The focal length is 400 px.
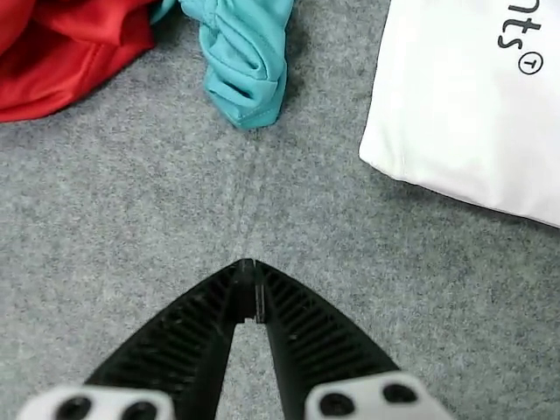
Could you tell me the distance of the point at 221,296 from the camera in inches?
4.44

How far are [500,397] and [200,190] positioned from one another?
203mm

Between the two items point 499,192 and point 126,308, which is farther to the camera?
point 126,308

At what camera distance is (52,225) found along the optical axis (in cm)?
24.2

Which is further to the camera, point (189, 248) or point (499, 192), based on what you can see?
point (189, 248)

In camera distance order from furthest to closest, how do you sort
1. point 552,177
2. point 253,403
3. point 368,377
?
point 253,403 > point 552,177 > point 368,377

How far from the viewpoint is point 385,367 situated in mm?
83

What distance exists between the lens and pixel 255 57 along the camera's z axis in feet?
0.602

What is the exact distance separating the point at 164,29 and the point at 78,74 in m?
0.056

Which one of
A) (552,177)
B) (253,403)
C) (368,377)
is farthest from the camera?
(253,403)

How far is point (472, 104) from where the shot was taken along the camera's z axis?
0.208 m

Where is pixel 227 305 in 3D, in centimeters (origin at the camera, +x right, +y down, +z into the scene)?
(-1.1, 2.7, 10.7)

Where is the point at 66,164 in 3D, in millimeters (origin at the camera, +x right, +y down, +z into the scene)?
(-122, -25, 241)

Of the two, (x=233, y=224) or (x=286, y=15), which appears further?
(x=233, y=224)

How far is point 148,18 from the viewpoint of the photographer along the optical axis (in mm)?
224

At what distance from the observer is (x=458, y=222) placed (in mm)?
219

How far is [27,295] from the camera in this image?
244mm

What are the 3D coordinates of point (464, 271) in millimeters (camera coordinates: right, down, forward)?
(107, 36, 219)

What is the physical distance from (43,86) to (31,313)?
136mm

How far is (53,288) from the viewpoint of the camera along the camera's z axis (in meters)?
0.243

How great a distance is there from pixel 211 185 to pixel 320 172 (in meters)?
0.064

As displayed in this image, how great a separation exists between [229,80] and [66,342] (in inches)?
7.22

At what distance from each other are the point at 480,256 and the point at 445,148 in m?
0.064
